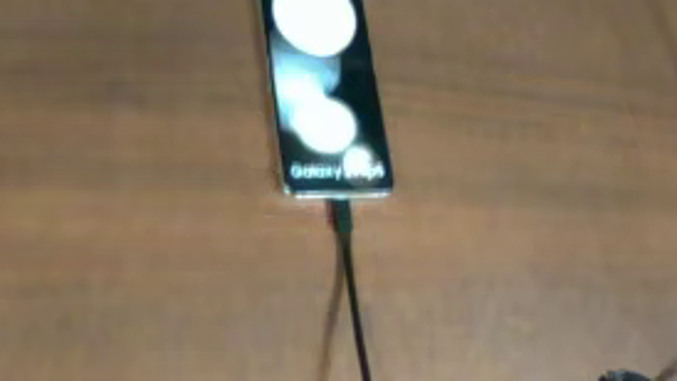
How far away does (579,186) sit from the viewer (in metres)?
0.554

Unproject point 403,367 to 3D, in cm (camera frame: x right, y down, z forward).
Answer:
(3.4, 9.7, 46.4)

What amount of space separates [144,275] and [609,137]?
33.7 cm

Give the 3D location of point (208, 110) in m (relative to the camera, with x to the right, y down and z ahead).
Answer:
(-0.076, -0.047, 0.460)

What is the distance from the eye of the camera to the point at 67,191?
0.411 metres

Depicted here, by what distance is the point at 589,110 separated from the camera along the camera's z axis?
579mm

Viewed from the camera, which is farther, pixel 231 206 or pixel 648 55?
pixel 648 55

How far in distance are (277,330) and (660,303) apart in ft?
0.862

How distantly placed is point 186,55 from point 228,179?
79 mm

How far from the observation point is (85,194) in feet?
1.361

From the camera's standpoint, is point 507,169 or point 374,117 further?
point 507,169

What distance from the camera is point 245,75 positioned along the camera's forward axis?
0.476m

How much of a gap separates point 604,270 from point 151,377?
0.975 feet

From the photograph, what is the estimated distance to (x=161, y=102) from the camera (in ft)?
1.471

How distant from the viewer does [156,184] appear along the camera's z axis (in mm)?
433

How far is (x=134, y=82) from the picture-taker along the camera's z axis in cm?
44.5

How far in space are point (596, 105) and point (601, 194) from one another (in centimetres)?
6.6

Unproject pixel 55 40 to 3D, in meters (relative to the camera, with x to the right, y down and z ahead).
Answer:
(-0.160, -0.084, 0.432)

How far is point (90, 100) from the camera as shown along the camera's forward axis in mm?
431

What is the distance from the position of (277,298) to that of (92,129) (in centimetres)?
13.7

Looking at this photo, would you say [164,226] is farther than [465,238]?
No

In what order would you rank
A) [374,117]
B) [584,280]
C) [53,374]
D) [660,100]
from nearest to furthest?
[53,374] → [374,117] → [584,280] → [660,100]

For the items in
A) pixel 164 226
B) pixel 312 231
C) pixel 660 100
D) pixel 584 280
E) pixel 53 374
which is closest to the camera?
pixel 53 374
